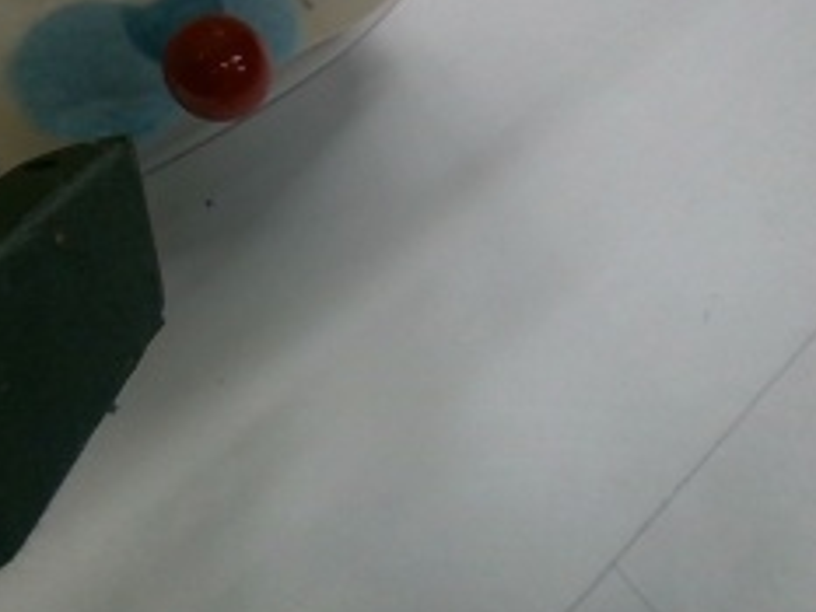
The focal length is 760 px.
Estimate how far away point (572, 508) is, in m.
0.160
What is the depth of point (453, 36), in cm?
20.6
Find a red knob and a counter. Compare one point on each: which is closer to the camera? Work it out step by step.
Red knob: at (215, 68), depth ≈ 12.1 cm
Counter: at (597, 173), depth ≈ 19.5 cm
Comparison: 12.1 < 19.5
Closer: red knob
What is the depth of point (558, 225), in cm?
18.7
